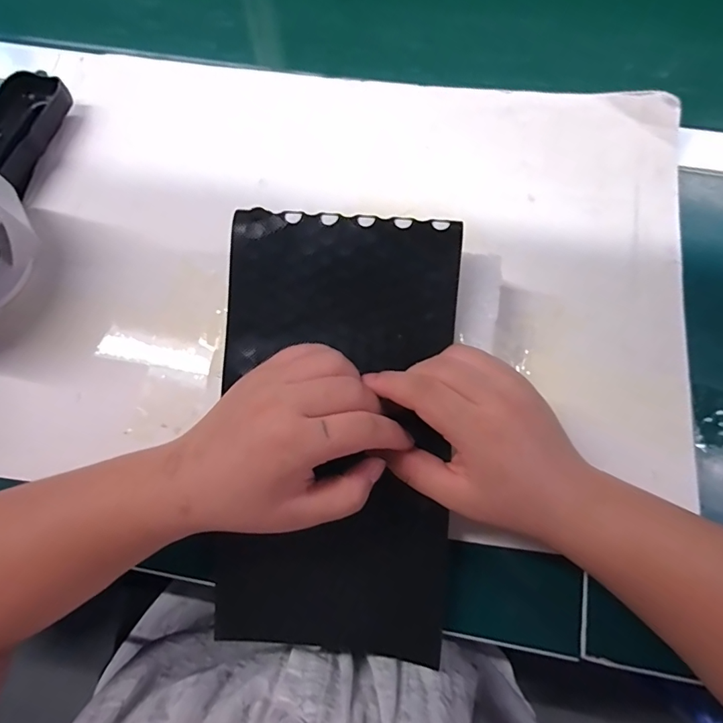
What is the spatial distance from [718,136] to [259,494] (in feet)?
1.455

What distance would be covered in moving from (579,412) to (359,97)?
0.978 feet

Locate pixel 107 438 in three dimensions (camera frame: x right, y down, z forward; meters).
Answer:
(-0.167, 0.051, 0.294)

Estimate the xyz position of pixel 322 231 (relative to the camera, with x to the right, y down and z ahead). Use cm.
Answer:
(-2.3, -7.7, 26.4)

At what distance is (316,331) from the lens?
266mm

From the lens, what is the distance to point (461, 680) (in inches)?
10.60

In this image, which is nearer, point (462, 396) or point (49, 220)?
point (462, 396)

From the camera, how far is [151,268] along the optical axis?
0.332 metres

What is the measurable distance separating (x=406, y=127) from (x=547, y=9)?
929 mm

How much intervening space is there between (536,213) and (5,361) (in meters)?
0.399

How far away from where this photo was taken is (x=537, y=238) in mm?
333

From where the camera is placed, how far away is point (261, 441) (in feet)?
0.659

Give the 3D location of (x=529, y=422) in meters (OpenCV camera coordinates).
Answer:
(0.080, 0.029, 0.214)

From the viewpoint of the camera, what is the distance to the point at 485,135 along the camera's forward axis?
356 mm

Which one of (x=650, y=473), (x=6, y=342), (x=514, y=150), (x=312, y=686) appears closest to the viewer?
(x=312, y=686)

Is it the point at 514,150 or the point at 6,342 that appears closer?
the point at 6,342

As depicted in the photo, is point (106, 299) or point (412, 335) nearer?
point (412, 335)

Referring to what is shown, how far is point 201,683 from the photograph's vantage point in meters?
0.262

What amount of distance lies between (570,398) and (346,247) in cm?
17.7

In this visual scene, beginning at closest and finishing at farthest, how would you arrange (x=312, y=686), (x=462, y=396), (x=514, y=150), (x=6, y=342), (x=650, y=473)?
(x=462, y=396), (x=312, y=686), (x=650, y=473), (x=6, y=342), (x=514, y=150)

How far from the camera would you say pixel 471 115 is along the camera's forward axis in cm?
36.1

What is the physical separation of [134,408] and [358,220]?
193mm

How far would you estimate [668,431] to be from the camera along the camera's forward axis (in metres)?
0.290
